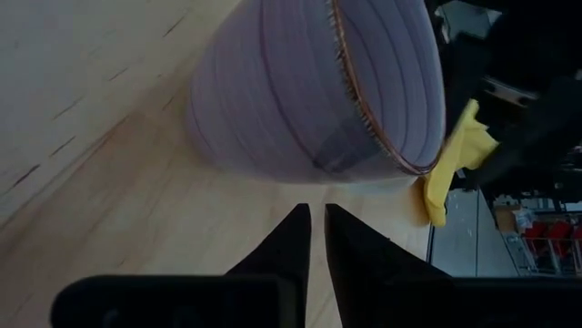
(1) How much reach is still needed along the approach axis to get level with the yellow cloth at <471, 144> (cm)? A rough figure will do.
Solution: 25
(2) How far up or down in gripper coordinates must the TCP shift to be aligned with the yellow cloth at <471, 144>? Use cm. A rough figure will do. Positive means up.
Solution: -4
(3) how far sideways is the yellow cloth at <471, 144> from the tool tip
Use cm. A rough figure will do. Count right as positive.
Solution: +21
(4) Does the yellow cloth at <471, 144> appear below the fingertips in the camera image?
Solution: no
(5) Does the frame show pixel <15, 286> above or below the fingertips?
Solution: below
